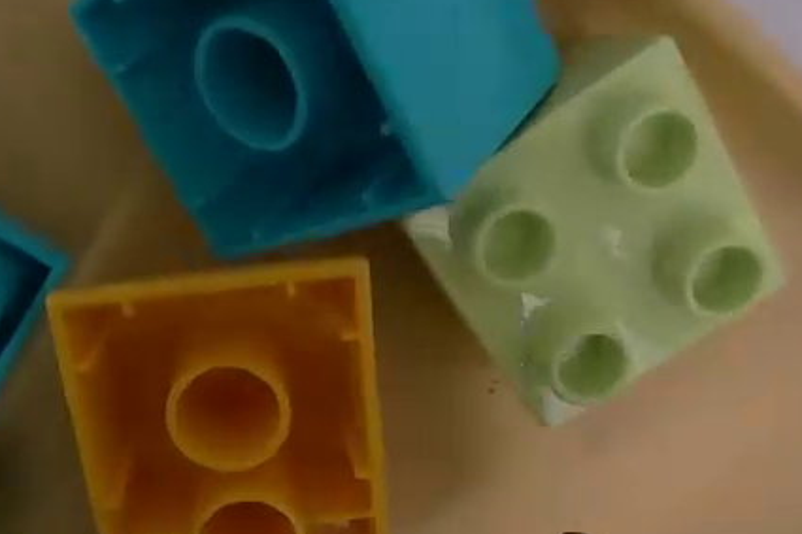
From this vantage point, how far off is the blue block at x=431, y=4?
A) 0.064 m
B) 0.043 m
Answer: A
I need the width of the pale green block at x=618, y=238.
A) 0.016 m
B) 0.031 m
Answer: B
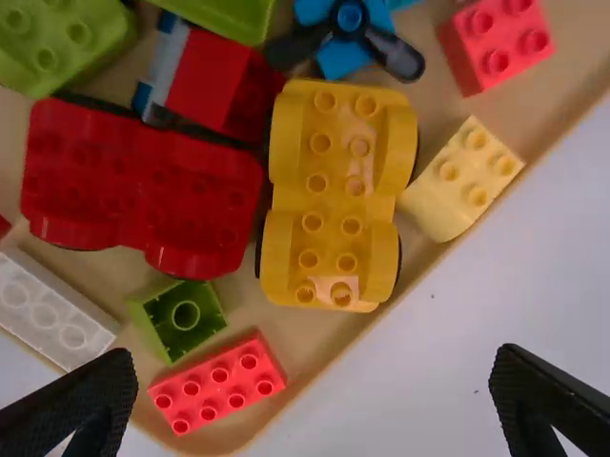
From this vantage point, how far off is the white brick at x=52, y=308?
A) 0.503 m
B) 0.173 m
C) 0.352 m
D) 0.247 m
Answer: B
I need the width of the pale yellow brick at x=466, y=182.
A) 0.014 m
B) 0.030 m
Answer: B
